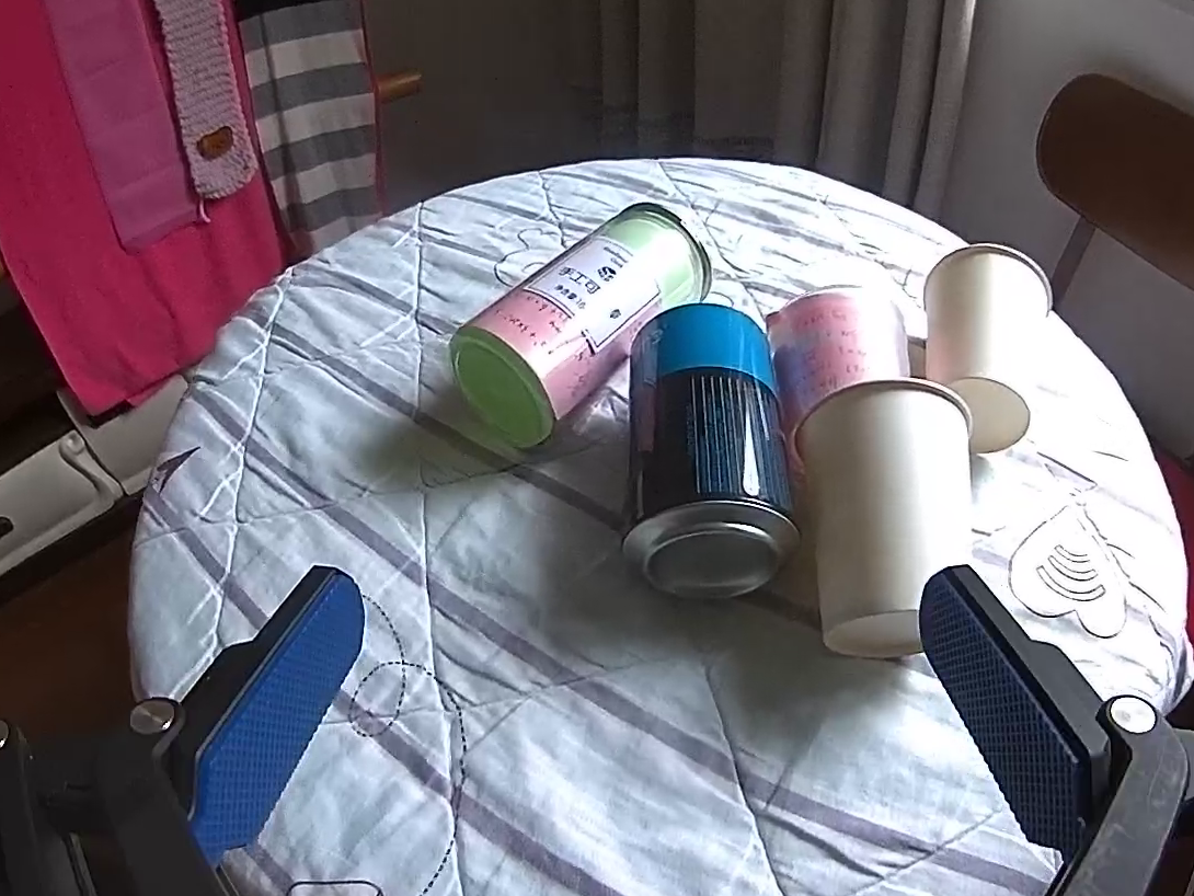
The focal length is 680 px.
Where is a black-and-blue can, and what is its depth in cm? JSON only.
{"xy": [709, 484], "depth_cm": 22.0}
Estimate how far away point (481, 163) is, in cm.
143.9
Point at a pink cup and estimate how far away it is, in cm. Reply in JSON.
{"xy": [844, 335], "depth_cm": 28.0}
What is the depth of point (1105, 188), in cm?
61.5
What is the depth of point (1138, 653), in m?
0.21
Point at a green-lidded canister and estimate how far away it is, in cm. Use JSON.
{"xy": [544, 345], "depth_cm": 27.6}
